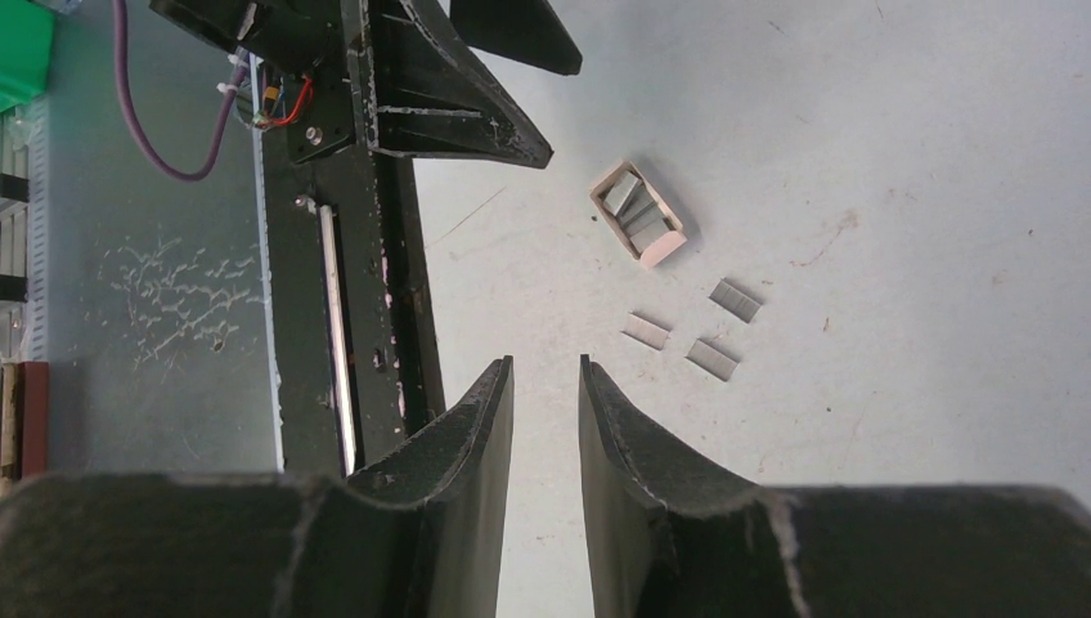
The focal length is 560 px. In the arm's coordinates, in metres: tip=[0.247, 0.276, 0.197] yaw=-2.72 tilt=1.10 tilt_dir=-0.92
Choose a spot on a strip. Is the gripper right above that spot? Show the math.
Strip: at (706, 357)
Where the gripper would land: (677, 384)
Error right in the picture ~ 0.018 m
Error up in the picture ~ 0.015 m
Picture right, in the arm's axes = (cos(yaw), sin(yaw)) = (cos(-2.72), sin(-2.72)) = (-0.912, -0.409)
Picture up, in the arm's axes = (-sin(yaw), cos(yaw)) = (0.409, -0.912)
Move = error right * picture right + error up * picture up = 0.018 * (-0.912, -0.409) + 0.015 * (0.409, -0.912) = (-0.010, -0.021) m
Target = tip + move = (0.247, 0.276) + (-0.010, -0.021) = (0.237, 0.255) m
Length of the move = sqrt((-0.010)**2 + (-0.021)**2) = 0.023 m
Lined up (within 0.02 m)? 0.023 >= 0.02, so no
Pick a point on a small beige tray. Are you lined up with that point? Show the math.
Small beige tray: at (672, 238)
Where the gripper would land: (677, 384)
Error right in the picture ~ 0.003 m
Error up in the picture ~ 0.082 m
Picture right, in the arm's axes = (cos(yaw), sin(yaw)) = (cos(-2.72), sin(-2.72)) = (-0.912, -0.409)
Picture up, in the arm's axes = (-sin(yaw), cos(yaw)) = (0.409, -0.912)
Move = error right * picture right + error up * picture up = 0.003 * (-0.912, -0.409) + 0.082 * (0.409, -0.912) = (0.031, -0.076) m
Target = tip + move = (0.247, 0.276) + (0.031, -0.076) = (0.278, 0.200) m
Length of the move = sqrt(0.031**2 + (-0.076)**2) = 0.082 m
Lined up (within 0.02 m)? 0.082 >= 0.02, so no
